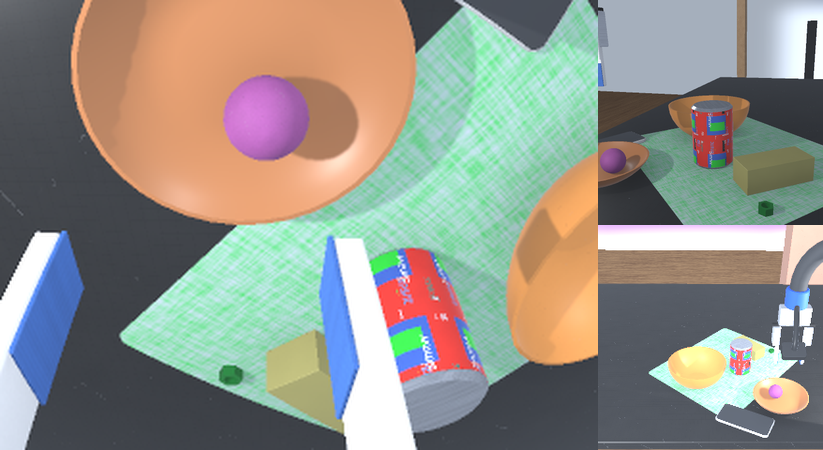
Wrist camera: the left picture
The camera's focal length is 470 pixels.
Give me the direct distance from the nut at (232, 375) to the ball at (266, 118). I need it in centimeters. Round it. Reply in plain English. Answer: Roughly 27 cm in a straight line.
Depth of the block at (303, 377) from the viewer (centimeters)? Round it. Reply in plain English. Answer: Somewhere near 35 cm.
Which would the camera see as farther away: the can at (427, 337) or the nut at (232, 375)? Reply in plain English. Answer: It's the nut.
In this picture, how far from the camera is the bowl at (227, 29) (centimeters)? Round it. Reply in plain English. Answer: 22 cm, roughly.
